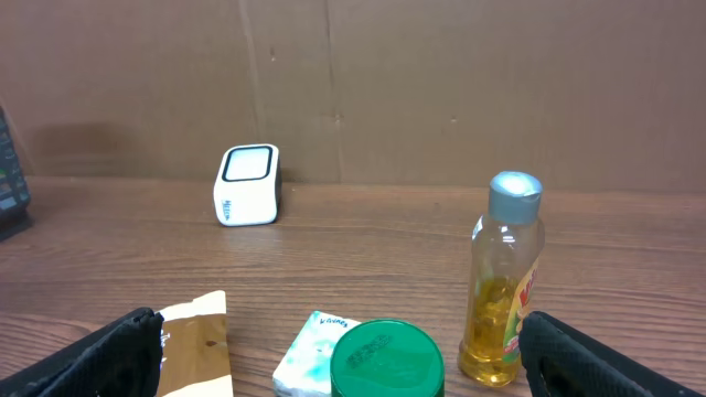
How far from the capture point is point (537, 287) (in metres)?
0.373

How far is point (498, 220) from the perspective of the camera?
230 mm

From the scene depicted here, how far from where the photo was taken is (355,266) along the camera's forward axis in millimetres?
427

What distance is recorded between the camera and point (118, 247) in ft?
1.650

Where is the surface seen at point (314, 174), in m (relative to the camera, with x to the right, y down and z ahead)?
(-0.064, -0.041, 0.663)

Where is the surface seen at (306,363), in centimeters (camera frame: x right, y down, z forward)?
(-3.4, 13.0, 27.7)

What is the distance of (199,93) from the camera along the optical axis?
647 millimetres

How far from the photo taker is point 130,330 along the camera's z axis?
0.082 meters

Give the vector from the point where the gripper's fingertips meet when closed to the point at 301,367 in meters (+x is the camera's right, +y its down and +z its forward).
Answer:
(-0.037, 0.096, 0.179)

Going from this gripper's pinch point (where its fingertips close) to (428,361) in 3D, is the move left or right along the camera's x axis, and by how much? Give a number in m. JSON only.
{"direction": "right", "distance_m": 0.046}

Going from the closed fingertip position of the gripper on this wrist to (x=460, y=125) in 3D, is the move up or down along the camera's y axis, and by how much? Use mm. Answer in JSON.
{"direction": "up", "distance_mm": 149}

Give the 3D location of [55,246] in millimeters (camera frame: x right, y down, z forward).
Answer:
(-427, 72, 514)

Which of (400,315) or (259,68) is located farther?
(259,68)

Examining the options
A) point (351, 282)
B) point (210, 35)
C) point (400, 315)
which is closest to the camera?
point (400, 315)

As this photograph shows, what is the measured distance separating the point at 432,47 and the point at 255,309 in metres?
0.436

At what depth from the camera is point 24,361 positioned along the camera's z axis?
1.078ft

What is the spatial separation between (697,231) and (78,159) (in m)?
1.090

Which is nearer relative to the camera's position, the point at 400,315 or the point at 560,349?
the point at 560,349

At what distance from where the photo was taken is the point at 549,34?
1.613 feet

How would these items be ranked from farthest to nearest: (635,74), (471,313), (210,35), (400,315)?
(210,35) > (635,74) > (400,315) > (471,313)

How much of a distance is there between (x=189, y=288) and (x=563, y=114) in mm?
565

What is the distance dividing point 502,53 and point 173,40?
21.22 inches

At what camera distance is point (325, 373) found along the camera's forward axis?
10.55 inches

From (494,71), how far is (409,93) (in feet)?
0.418

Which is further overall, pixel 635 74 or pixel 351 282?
pixel 635 74

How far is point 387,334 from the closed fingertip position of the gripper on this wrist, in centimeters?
14.2

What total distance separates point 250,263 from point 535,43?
490 mm
